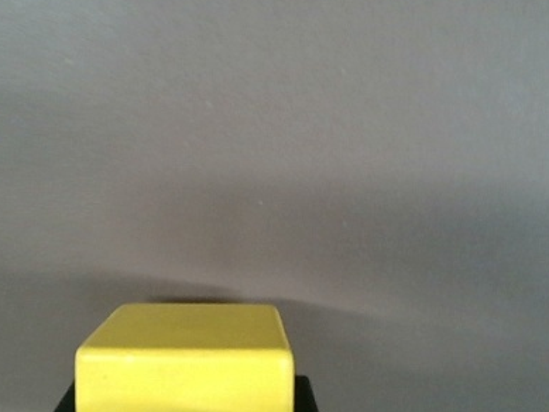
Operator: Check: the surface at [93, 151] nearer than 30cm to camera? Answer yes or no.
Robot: Yes.
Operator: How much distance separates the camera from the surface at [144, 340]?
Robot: 13.2cm.
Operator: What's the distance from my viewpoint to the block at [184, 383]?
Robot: 12.4cm.
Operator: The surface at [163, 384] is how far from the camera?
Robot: 12.3cm.
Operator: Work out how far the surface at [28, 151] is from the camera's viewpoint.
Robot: 17.2cm.
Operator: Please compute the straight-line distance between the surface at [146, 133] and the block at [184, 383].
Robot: 8.4cm.
